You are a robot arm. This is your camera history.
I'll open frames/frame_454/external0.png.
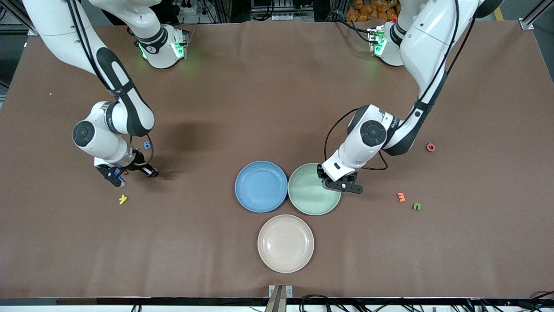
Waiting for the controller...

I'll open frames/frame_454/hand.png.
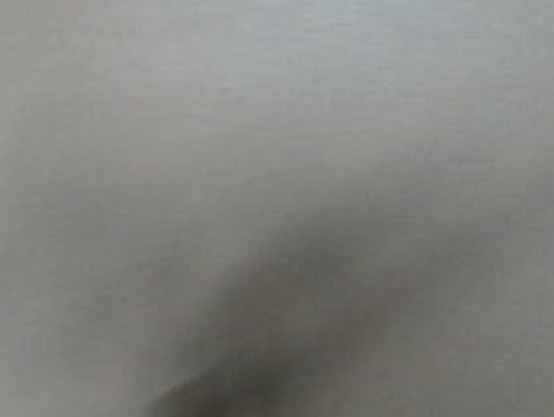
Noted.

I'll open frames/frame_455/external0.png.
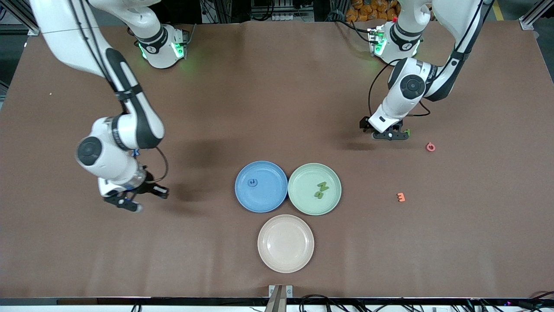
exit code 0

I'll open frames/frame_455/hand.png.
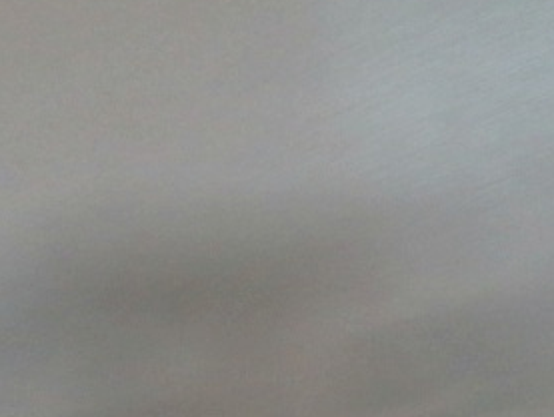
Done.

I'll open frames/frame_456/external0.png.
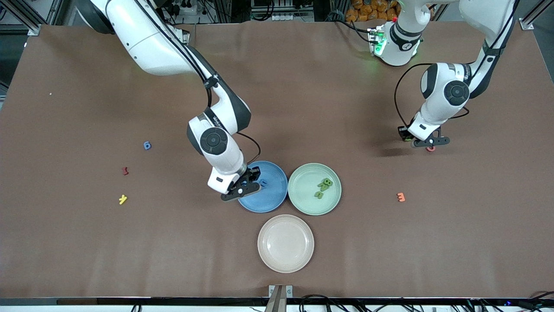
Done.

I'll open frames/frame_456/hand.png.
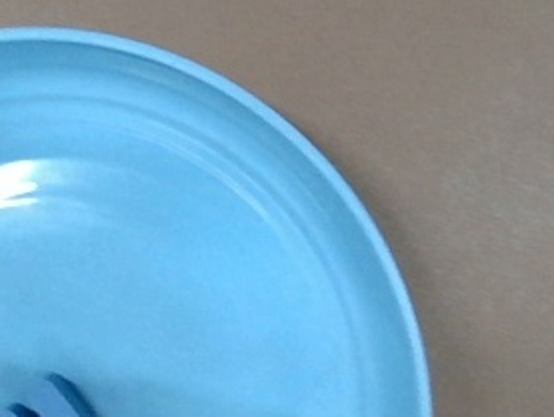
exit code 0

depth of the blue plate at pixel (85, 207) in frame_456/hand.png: 20.8 cm
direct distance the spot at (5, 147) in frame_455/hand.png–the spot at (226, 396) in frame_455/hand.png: 10.0 cm
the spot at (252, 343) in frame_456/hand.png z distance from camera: 20.7 cm
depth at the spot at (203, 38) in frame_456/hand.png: 21.1 cm
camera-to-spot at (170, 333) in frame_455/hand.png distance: 23.0 cm
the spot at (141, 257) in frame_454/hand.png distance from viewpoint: 15.6 cm
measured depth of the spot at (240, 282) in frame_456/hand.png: 20.6 cm
